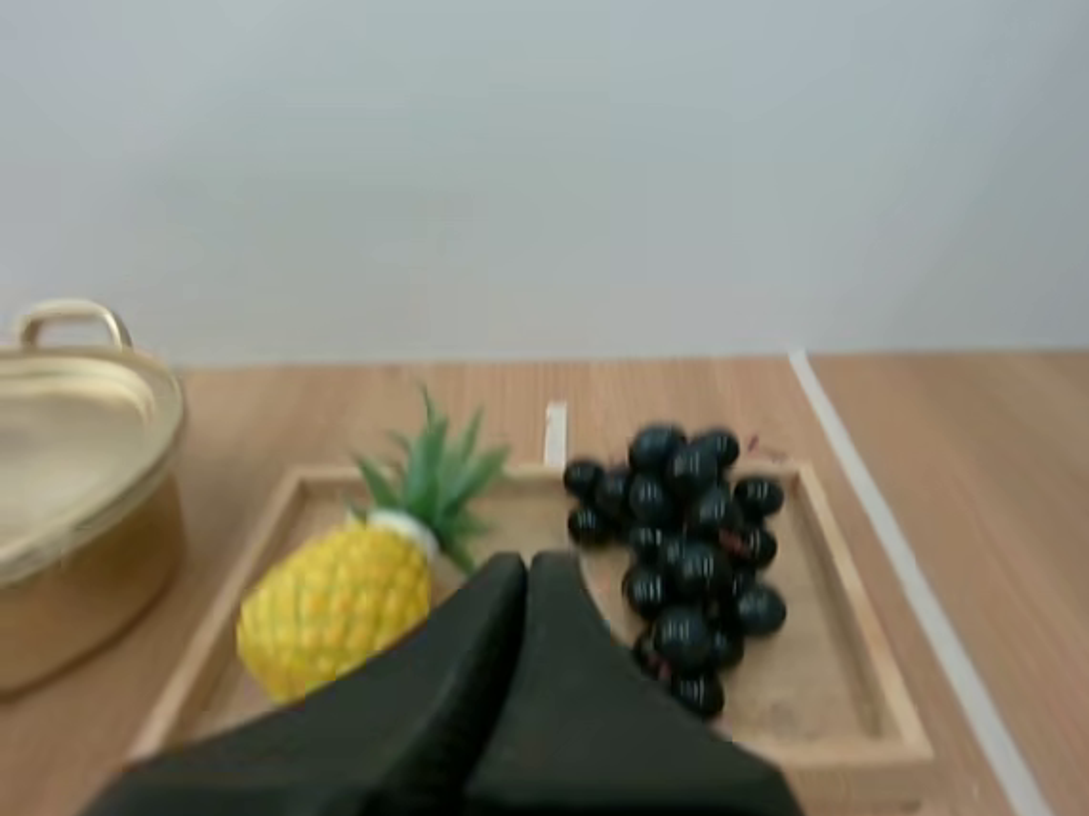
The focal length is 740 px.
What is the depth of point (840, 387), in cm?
47.9
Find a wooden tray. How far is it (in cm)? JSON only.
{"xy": [821, 704], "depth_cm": 27.1}
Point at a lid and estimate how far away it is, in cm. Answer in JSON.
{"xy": [90, 414], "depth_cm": 32.5}
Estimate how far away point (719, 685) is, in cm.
26.0
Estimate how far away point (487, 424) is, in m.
0.442
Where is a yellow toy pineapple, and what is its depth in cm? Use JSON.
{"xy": [353, 586], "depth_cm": 24.7}
